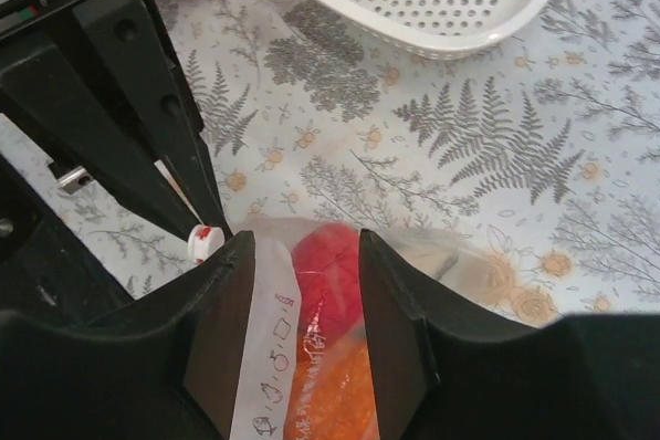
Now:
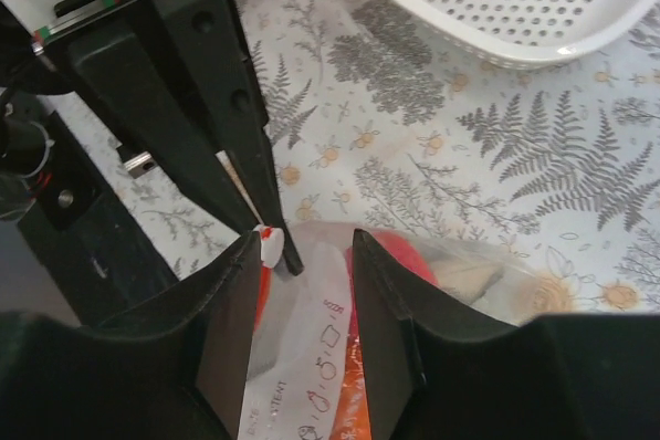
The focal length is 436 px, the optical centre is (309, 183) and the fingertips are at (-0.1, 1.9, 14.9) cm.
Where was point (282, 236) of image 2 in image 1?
[222, 235]
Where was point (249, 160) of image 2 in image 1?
[184, 164]
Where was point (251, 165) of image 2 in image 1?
[187, 168]
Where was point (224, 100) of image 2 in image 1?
[154, 105]
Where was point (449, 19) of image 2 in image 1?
[376, 16]
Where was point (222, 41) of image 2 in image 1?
[147, 48]
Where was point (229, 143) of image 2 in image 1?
[163, 148]
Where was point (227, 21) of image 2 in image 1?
[150, 29]
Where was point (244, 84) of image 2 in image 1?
[173, 89]
